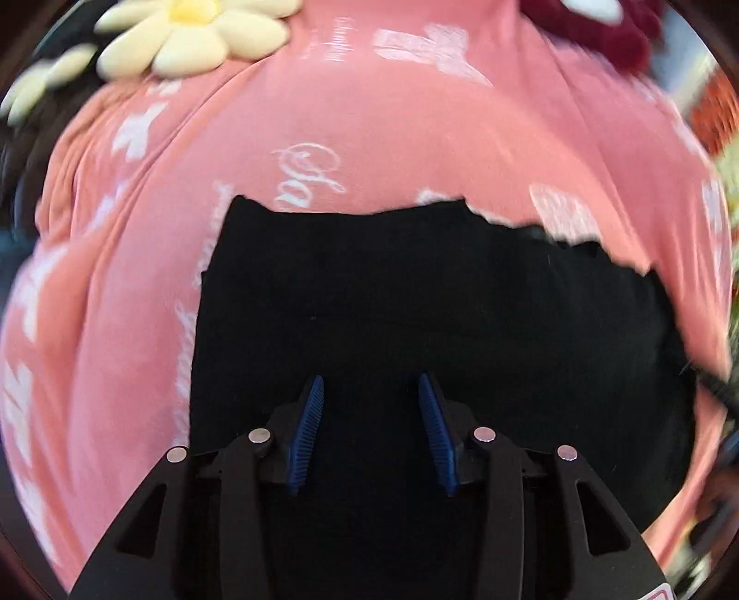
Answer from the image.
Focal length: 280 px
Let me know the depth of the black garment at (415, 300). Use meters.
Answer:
0.147 meters
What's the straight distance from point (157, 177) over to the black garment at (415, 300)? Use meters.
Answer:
0.272 meters
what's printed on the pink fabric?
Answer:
white butterflies and cursive writing
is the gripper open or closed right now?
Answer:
it's open.
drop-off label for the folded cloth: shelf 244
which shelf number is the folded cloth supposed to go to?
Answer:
shelf 244
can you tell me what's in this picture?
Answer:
a black piece of cloth lies on a pink printed blanket in front of a two-fingered gripper, with a plush flower and other things around the edges.
